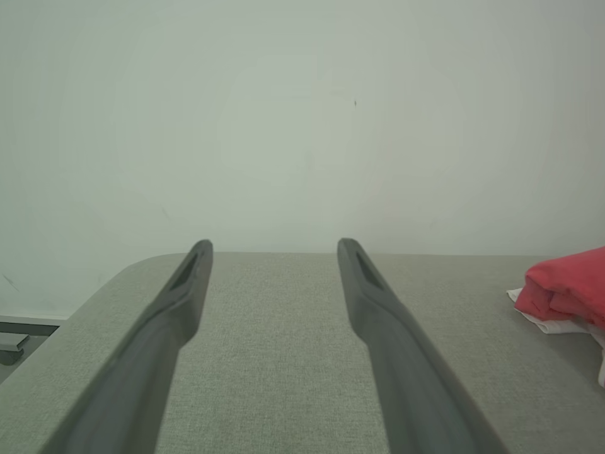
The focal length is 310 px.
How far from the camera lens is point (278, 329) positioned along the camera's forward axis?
0.33 metres

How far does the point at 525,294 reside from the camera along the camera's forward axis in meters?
0.35

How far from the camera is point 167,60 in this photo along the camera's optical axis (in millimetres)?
572

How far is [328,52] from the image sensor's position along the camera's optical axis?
1.902 feet

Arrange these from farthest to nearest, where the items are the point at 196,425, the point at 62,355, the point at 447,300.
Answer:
the point at 447,300
the point at 62,355
the point at 196,425

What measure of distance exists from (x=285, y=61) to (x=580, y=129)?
59.4 cm

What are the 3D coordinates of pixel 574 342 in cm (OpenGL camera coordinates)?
(28.1, -12.0, -32.7)

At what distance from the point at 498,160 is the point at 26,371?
832 millimetres

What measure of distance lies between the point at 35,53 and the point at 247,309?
26.73 inches

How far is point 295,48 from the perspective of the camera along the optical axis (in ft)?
1.89

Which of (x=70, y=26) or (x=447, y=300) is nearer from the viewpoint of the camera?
(x=447, y=300)

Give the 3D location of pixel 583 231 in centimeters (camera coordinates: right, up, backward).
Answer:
(61.4, -1.1, -70.9)

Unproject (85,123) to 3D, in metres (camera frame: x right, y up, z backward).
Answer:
(-0.455, 0.219, -0.601)

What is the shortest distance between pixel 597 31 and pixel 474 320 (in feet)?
2.04

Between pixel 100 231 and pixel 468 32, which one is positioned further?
pixel 100 231

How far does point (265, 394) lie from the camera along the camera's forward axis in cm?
26.0

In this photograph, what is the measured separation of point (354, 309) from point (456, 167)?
653mm

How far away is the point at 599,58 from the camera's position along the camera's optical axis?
60.1 centimetres

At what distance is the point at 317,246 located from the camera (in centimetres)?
69.7

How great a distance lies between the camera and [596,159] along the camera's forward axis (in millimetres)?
660

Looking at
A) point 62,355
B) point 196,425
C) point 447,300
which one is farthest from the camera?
point 447,300

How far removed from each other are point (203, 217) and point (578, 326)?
0.63 m
